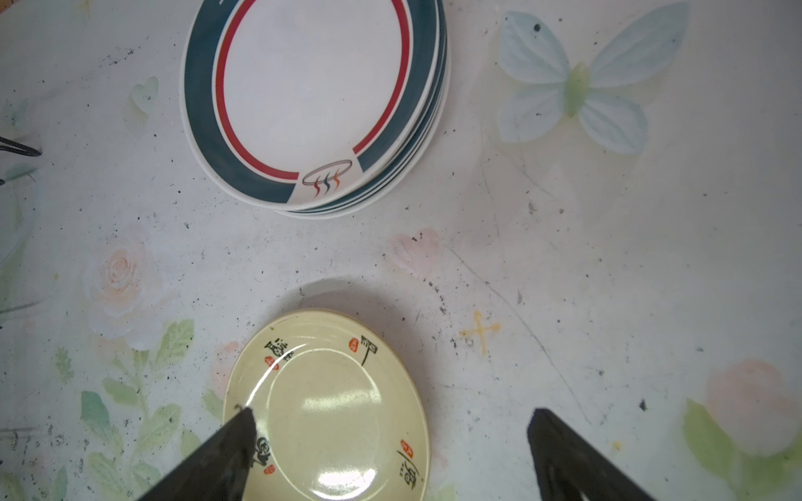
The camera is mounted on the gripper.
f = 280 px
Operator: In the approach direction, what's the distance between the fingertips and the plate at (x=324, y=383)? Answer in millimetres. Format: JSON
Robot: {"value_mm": 84}
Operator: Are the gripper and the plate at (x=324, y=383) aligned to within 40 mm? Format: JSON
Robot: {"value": false}
